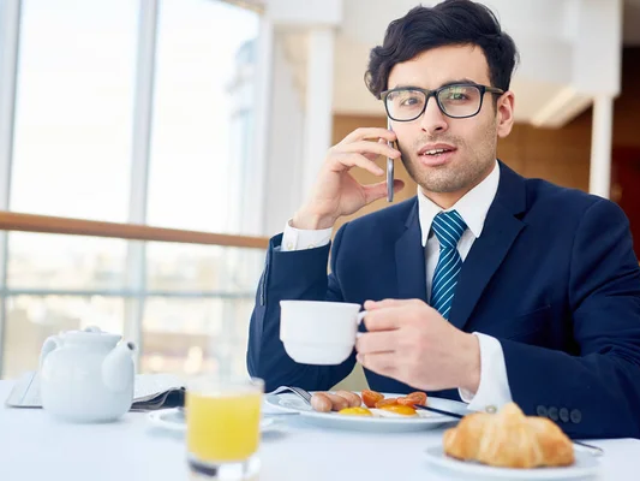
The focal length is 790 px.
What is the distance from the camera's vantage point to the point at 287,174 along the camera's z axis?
261 inches

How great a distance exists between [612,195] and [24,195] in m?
7.07

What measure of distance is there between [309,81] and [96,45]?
5.70ft

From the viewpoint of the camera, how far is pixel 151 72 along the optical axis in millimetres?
5350

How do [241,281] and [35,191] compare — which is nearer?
[241,281]

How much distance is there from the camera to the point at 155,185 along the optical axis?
5.46 metres

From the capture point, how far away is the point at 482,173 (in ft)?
4.77

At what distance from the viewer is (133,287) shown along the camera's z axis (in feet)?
9.98

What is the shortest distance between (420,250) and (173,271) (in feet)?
7.35

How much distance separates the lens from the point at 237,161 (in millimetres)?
6119

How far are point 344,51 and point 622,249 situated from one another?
18.4 ft

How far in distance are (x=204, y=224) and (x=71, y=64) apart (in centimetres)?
155

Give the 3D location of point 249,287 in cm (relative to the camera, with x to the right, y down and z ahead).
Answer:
(-33, 22, 365)

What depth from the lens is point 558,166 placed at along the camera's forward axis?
9587mm

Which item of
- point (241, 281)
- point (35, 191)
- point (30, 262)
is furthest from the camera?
point (35, 191)

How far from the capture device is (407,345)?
2.87 ft

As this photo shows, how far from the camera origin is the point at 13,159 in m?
4.37

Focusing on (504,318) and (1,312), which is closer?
(504,318)

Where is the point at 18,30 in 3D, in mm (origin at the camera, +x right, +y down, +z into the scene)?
(-1661, -1155, 4379)

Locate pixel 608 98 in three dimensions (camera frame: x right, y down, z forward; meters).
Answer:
(2.57, -1.27, 7.07)

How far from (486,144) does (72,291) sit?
180 centimetres

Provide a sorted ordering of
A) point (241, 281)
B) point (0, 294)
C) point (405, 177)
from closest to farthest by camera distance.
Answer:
point (0, 294) → point (241, 281) → point (405, 177)

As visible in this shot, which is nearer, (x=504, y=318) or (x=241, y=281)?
(x=504, y=318)
